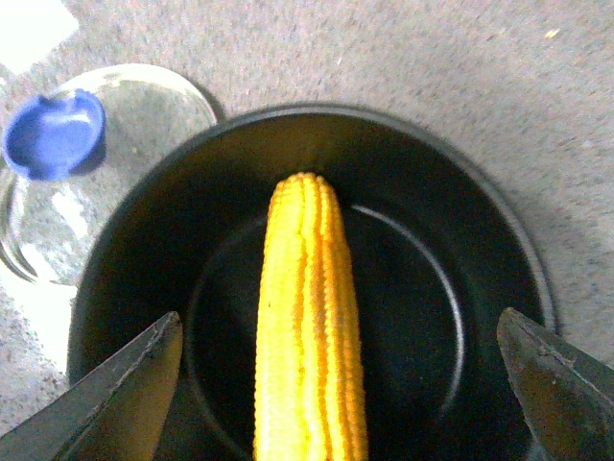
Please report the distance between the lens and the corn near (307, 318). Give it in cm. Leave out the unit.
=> 16.1
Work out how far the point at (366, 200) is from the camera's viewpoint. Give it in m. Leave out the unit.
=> 0.214
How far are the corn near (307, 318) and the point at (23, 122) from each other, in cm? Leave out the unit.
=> 19.9
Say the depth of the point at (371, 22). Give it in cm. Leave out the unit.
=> 27.6
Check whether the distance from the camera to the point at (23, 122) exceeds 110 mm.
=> Yes
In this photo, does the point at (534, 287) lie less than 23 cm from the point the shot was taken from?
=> Yes
